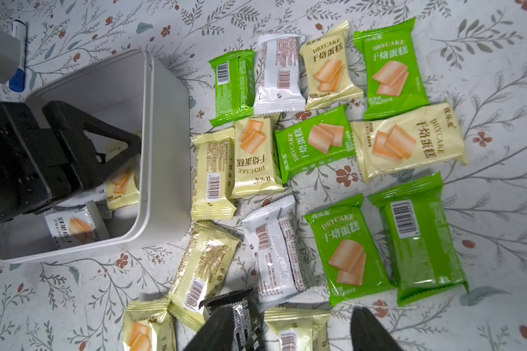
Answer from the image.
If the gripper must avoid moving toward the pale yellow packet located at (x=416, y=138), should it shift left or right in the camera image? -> Left
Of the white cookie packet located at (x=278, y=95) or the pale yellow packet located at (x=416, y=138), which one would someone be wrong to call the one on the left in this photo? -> The pale yellow packet
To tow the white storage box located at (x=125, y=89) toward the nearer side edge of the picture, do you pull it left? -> Yes
